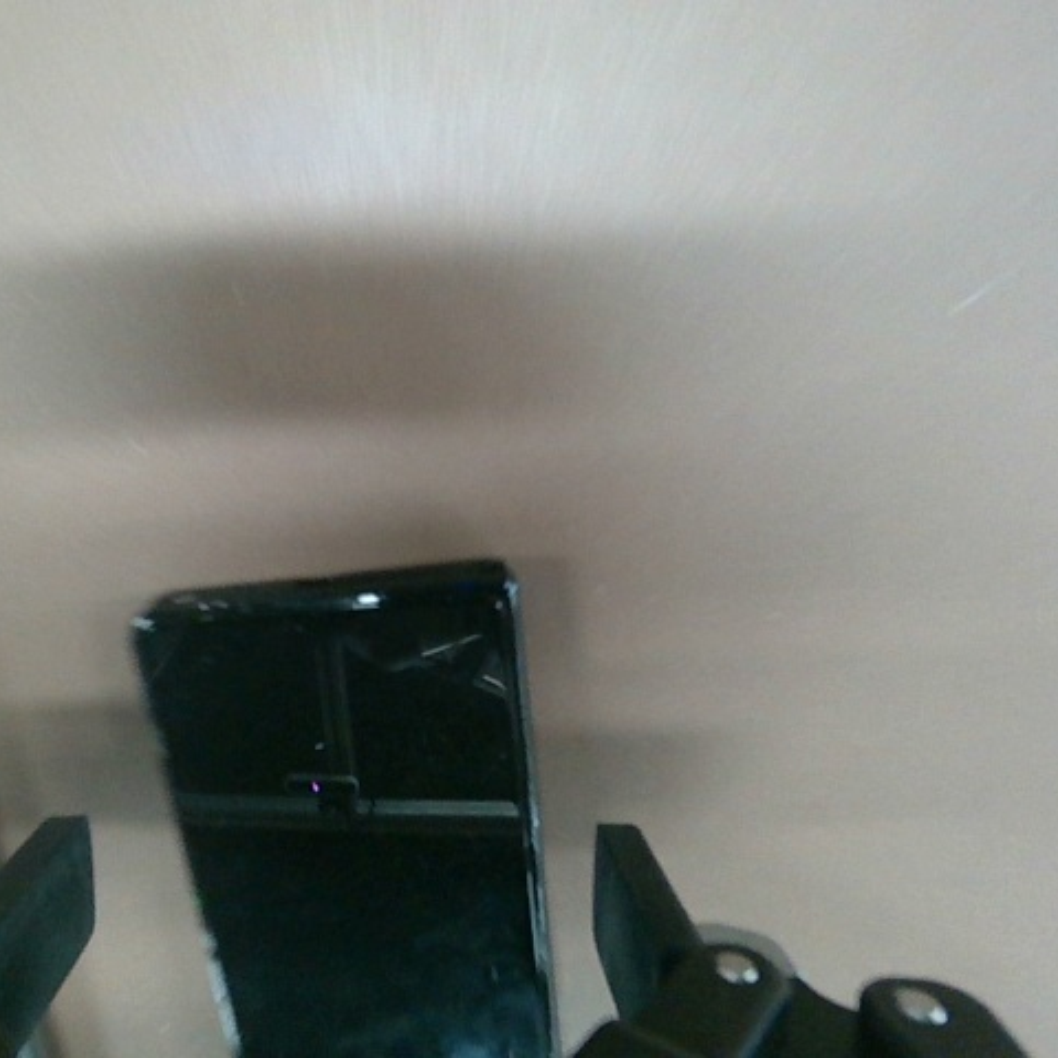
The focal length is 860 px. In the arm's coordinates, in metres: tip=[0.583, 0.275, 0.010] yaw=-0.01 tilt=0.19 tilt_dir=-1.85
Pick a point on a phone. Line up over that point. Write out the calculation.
Phone: pixel (349, 752)
Going straight down, the gripper lands at: (354, 831)
Gap right in the picture ~ -0.001 m
Gap up in the picture ~ 0.018 m
Picture right, in the arm's axes = (cos(yaw), sin(yaw)) = (cos(-0.01), sin(-0.01)) = (1.000, -0.010)
Picture up, in the arm's axes = (-sin(yaw), cos(yaw)) = (0.010, 1.000)
Move = gap right * picture right + gap up * picture up = -0.001 * (1.000, -0.010) + 0.018 * (0.010, 1.000) = (-0.001, 0.018) m
Target = tip + move = (0.583, 0.275) + (-0.001, 0.018) = (0.582, 0.293) m
Length of the move = sqrt((-0.001)**2 + 0.018**2) = 0.018 m
Lined up to begin with (within 0.02 m)? 0.018 < 0.02, so yes
